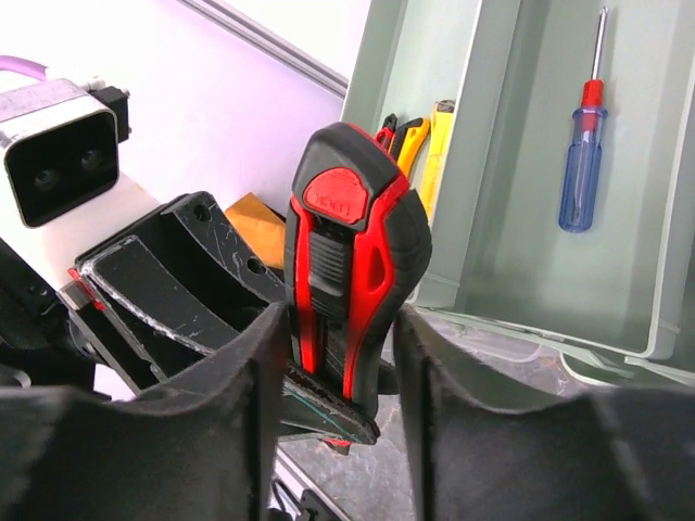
Of pixel (x=626, y=125) and pixel (x=378, y=505), the camera is closer to pixel (x=626, y=125).
The distance from the camera to pixel (x=464, y=201) is 0.320m.
In the depth comparison of pixel (x=239, y=469) and pixel (x=550, y=390), the closer one is pixel (x=239, y=469).
From the look of it, pixel (x=613, y=109) is 0.324m from the camera.
Pixel (x=613, y=109) and pixel (x=239, y=469) sit about 0.370m from each other.
